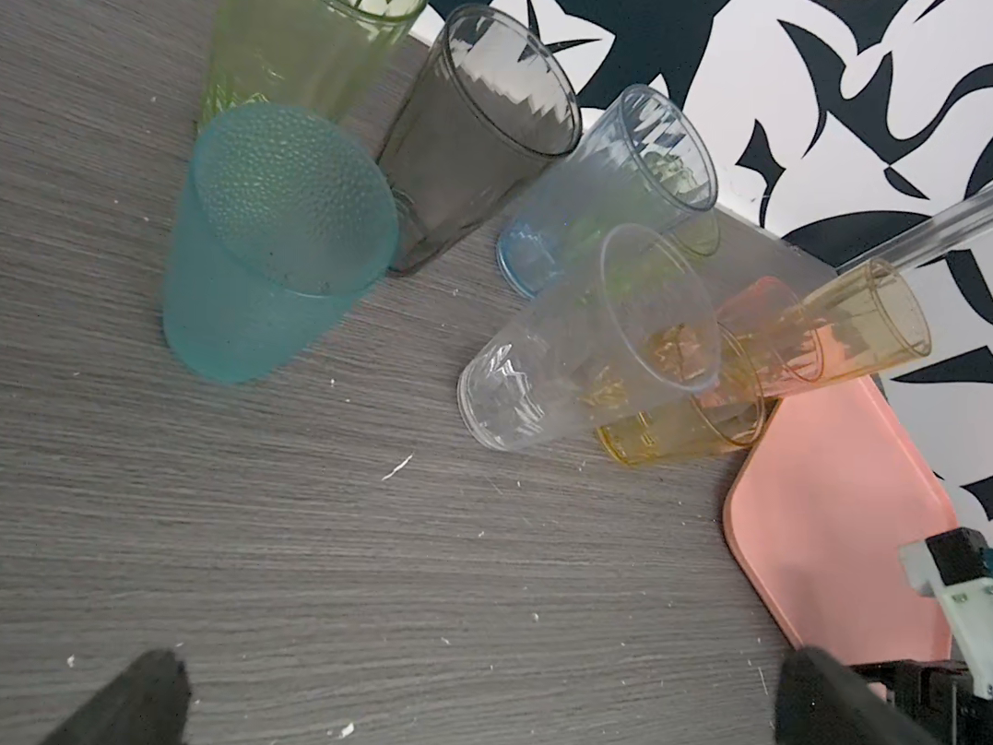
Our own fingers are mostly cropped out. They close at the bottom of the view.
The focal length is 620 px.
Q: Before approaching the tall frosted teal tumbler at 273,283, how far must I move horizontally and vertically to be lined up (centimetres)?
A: For the TCP to aim directly at the tall frosted teal tumbler at 273,283, the required in-plane correction is 6.8 cm left and 0.6 cm up.
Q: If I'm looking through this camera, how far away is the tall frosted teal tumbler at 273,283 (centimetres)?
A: The tall frosted teal tumbler at 273,283 sits 21.5 cm from the camera.
